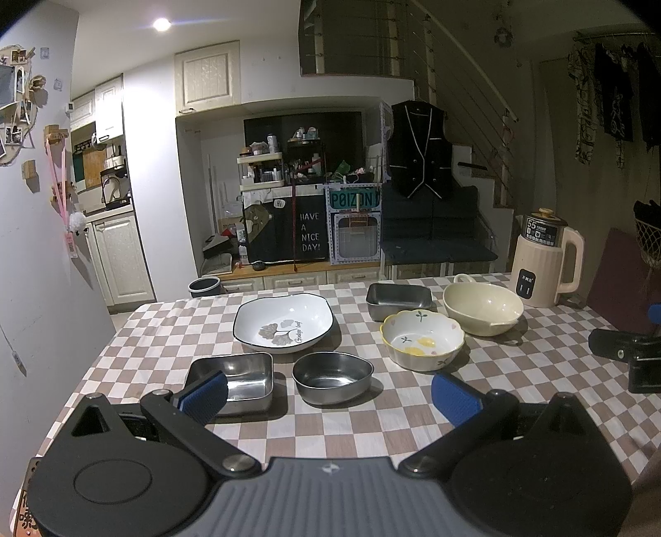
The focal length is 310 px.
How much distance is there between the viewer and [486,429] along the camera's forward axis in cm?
7.0

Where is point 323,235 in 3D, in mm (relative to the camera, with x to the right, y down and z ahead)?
(-45, -475, 2201)

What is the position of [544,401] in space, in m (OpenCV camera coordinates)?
(0.328, 0.153, 0.371)

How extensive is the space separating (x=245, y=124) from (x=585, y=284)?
125.38 inches

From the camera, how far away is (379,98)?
1715 millimetres

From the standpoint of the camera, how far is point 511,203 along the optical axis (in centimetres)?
219.7

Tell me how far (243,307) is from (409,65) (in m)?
2.08

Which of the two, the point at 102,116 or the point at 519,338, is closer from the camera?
the point at 519,338

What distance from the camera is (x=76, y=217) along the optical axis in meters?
0.82

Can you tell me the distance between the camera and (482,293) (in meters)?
0.62

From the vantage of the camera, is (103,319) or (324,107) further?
(324,107)

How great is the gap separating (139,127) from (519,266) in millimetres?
2327

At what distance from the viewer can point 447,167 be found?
1924 mm

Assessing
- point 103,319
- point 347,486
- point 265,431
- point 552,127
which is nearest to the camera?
point 347,486

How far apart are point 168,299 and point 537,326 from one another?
2.42m

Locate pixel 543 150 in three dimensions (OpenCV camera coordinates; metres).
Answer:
(2.013, -1.419, 2.134)

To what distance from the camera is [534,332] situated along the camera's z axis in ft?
1.75

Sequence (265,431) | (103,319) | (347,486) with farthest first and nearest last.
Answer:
1. (103,319)
2. (265,431)
3. (347,486)

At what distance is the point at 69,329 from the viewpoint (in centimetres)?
81.4

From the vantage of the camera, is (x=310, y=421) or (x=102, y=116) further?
(x=102, y=116)

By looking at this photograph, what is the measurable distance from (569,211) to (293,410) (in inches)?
119.51

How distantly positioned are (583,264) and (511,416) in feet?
2.26

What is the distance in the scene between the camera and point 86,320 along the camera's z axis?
0.92 metres
